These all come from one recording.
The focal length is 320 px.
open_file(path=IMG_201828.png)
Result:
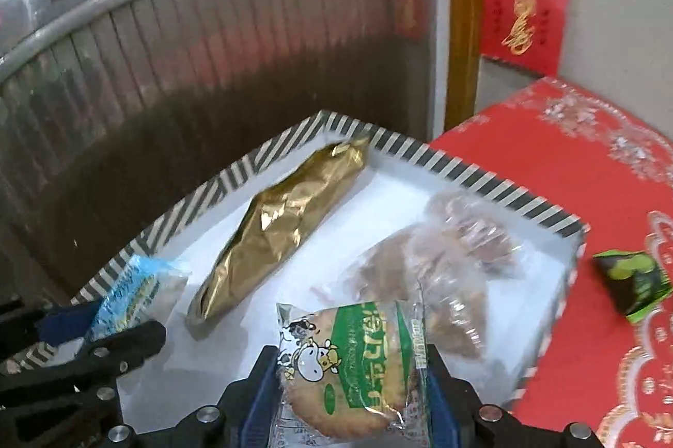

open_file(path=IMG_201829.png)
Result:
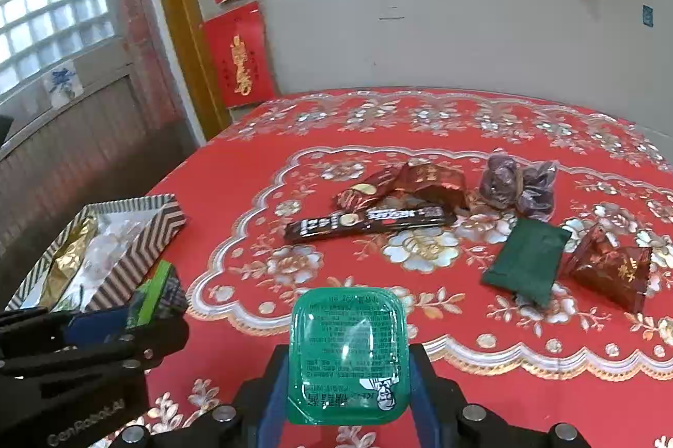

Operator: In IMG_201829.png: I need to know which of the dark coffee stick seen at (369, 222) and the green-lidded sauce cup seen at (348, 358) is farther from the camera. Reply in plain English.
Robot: Of the dark coffee stick seen at (369, 222) and the green-lidded sauce cup seen at (348, 358), the one with the larger depth is the dark coffee stick.
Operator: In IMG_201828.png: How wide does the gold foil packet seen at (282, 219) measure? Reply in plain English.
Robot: Measured across, the gold foil packet seen at (282, 219) comes to 4.2 centimeters.
